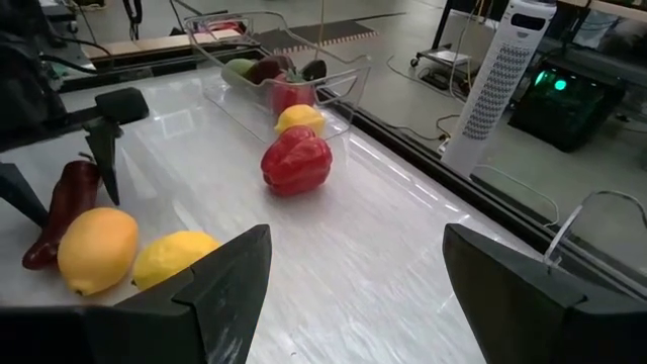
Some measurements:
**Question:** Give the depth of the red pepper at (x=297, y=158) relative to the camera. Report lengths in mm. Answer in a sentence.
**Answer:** Its depth is about 353 millimetres.

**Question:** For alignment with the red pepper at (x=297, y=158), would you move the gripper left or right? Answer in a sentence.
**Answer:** For the red pepper at (x=297, y=158), it's left.

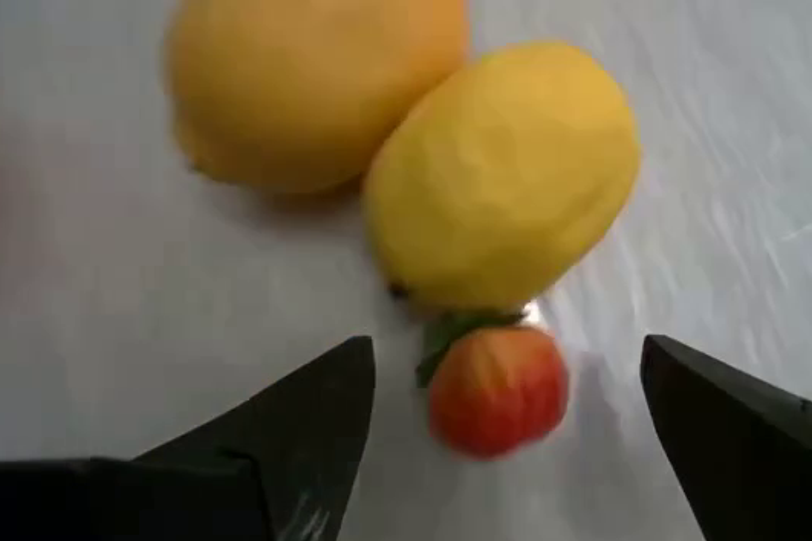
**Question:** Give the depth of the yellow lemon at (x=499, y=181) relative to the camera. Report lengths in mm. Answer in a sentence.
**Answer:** Its depth is about 91 millimetres.

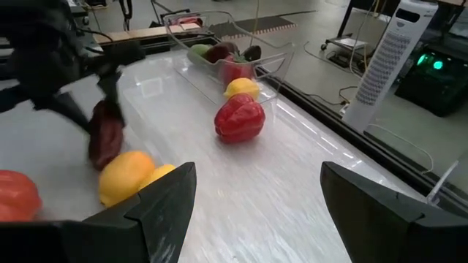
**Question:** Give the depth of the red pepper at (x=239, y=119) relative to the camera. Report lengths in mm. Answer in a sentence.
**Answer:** Its depth is about 356 millimetres.

